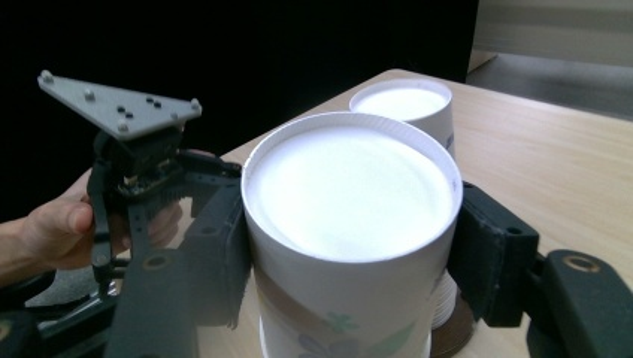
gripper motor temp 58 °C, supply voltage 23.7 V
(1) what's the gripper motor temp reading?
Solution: The gripper motor temperature is 58 °C.
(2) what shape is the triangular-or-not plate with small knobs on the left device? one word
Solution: Triangular.
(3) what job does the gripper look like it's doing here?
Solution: It seems to be picking up or stacking paper cups on a table.
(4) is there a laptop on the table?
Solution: No, no laptop in view.
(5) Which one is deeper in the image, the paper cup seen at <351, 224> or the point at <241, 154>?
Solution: point at <241, 154>
